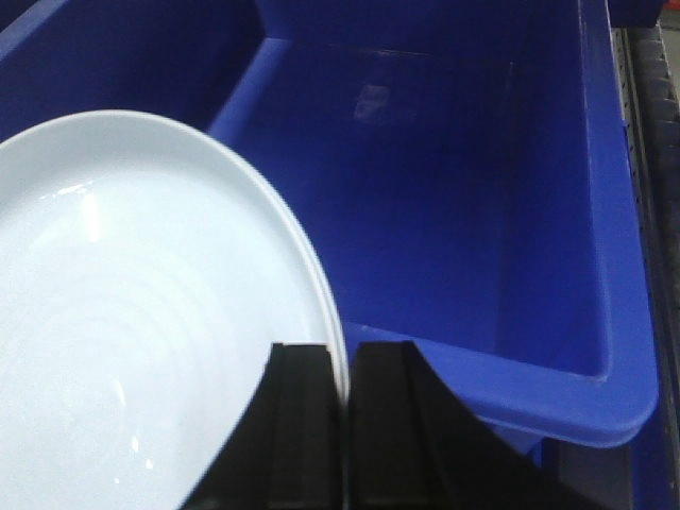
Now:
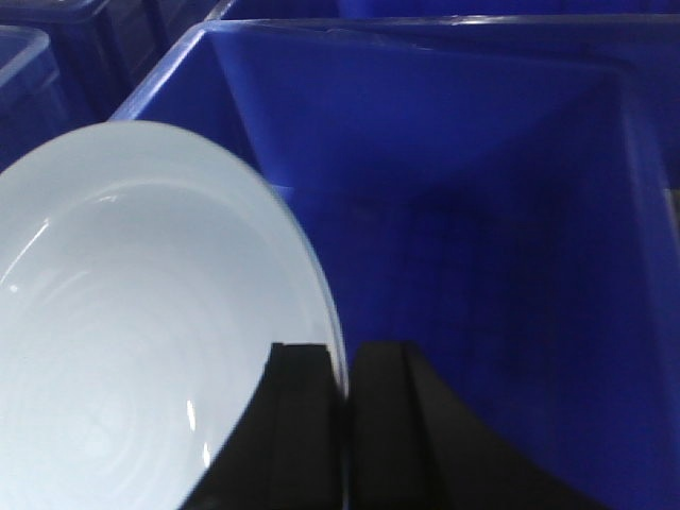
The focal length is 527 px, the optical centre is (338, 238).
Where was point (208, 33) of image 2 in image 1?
out of view
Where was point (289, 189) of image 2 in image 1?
[287, 43]
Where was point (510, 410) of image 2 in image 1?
[475, 183]
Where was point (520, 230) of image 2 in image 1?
[492, 66]
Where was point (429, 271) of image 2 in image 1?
[412, 96]
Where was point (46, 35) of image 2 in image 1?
out of view
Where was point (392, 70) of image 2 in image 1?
out of view
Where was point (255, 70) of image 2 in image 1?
out of view
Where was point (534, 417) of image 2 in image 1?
[495, 187]
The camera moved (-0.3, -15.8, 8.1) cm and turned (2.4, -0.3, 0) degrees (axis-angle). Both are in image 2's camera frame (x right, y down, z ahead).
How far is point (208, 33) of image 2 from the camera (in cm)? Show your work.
Match in image 1: out of view, so can't triangulate
Depth ≈ 46.0 cm
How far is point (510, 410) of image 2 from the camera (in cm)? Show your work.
Match in image 1: (475, 183)
Lens distortion: small
Corrected for the turn = (475, 183) rotated by (-2.4, 0.3, 0) degrees = (477, 205)
Parallax in y = 205 - 410 = -205 px
Pixels from centre = 205 - 238 = -33 px
Depth = (focal length · move down - pixels from centre · move ahead) / parallax = (527 · (-15.8) - (-33) · 8.1) / (-205) = (-8326.6 - (-267.3)) / (-205) = -8059.3 / (-205) = 39.3 cm
